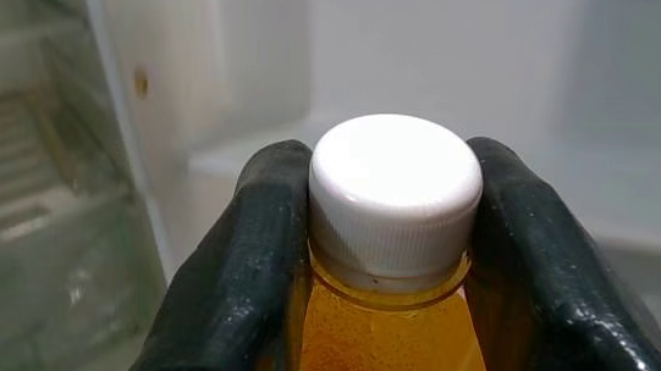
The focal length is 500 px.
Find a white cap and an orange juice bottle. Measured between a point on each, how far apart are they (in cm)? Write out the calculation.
White cap: at (394, 178), depth ≈ 7.6 cm
Orange juice bottle: at (391, 359), depth ≈ 9.0 cm
Difference in the image plane ≈ 3.4 cm
Depth difference = 9.0 − 7.6 = 1.4 cm
Total distance = √(difference in the image plane² + depth difference²) = √(3.4² + 1.4²) = 3.7 cm
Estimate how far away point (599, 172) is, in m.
0.276
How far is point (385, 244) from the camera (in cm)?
7.2
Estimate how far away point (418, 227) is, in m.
0.071
